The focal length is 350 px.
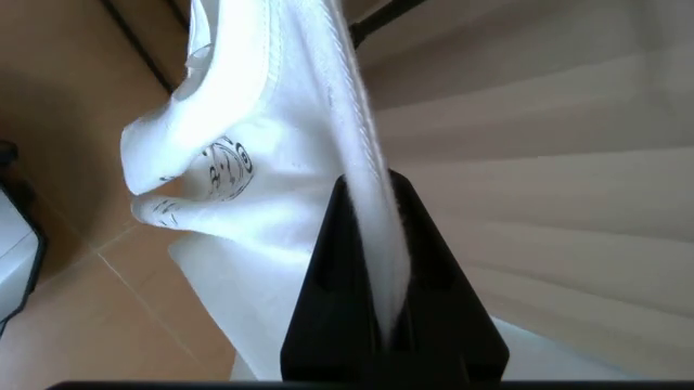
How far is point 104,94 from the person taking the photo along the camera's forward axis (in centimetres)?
98.6

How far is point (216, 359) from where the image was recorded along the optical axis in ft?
3.916

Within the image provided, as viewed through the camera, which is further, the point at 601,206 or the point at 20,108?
the point at 20,108

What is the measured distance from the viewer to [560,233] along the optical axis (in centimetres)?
73.2

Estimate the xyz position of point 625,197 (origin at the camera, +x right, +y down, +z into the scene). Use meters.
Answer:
(0.466, 0.001, 0.577)

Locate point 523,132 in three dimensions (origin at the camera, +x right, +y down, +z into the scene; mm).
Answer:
(334, -121, 655)

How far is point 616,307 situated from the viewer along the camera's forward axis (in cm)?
73.5

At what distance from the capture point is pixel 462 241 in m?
1.036

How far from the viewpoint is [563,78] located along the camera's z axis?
53.9 centimetres

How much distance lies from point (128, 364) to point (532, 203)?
121.3 cm

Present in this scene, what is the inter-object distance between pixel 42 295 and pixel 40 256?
288mm

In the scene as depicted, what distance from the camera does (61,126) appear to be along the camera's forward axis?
932mm

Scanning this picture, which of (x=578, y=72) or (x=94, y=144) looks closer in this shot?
(x=578, y=72)

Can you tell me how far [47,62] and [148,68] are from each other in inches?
9.40

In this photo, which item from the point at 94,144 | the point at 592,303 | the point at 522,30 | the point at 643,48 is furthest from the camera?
the point at 94,144

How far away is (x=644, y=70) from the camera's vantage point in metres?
0.455

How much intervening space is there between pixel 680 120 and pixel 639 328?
49.1cm

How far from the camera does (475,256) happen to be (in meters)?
1.030

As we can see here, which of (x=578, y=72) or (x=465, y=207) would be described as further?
(x=465, y=207)

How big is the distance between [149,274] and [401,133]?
865 mm

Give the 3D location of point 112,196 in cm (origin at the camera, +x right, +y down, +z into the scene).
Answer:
(-67.6, -0.1, 100.1)

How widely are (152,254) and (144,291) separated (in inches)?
4.65

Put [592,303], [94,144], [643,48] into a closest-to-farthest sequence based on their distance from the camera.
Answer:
[643,48]
[592,303]
[94,144]
